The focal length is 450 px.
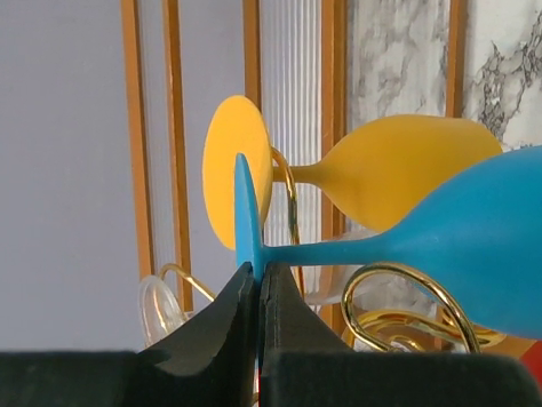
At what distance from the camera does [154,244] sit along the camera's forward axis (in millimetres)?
446

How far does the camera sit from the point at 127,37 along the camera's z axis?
423mm

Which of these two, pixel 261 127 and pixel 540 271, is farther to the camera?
pixel 261 127

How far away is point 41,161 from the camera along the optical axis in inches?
21.91

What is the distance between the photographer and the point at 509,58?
1.394ft

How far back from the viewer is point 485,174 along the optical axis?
0.159 m

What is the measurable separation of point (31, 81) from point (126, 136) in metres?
0.128

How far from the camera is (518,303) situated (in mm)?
147

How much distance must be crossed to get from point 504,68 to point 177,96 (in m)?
0.313

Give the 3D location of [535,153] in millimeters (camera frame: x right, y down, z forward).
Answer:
(97, -18, 161)

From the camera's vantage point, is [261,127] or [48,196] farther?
[48,196]

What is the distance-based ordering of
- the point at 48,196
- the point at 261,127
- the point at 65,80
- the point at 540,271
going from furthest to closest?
1. the point at 48,196
2. the point at 65,80
3. the point at 261,127
4. the point at 540,271

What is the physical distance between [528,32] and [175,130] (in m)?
0.335

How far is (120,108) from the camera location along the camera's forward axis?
23.07 inches

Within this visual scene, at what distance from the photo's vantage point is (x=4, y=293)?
0.589 meters

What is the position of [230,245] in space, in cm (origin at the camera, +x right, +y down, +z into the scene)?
(-2.0, 2.1, 22.4)

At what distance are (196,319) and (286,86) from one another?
0.467 meters
